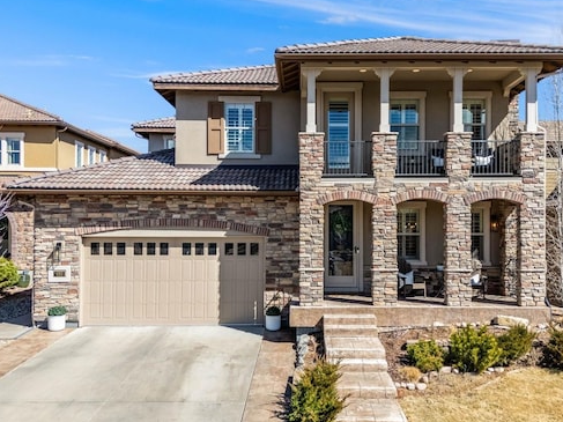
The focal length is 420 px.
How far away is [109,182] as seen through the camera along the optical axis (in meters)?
13.0

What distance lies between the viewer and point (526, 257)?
1074cm

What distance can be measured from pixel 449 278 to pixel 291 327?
14.9 feet

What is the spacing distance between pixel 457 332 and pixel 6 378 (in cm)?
992

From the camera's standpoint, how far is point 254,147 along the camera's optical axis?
14.4 meters

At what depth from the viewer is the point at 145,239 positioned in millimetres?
12946

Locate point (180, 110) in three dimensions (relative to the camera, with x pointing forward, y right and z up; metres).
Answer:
(14.51, -3.33, 3.36)

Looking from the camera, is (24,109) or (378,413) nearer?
(378,413)

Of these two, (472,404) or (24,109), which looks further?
(24,109)

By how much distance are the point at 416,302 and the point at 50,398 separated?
28.9ft

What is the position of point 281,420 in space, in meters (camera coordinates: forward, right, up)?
(7.20, 0.01, -3.62)

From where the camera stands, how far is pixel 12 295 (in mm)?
18166

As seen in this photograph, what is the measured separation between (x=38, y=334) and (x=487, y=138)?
14715mm

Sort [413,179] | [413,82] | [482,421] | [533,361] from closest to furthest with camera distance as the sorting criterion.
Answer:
[482,421]
[533,361]
[413,179]
[413,82]

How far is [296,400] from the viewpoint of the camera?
7105 mm

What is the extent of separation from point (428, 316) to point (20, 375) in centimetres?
957

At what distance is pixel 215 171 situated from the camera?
13933 millimetres

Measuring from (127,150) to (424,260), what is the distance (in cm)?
2451

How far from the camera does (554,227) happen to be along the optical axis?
43.2 feet

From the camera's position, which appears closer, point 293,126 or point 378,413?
point 378,413

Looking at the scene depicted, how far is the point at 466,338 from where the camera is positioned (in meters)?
8.77

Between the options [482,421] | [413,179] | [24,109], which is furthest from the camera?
[24,109]

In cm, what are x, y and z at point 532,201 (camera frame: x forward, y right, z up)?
(1079, 670, 25)
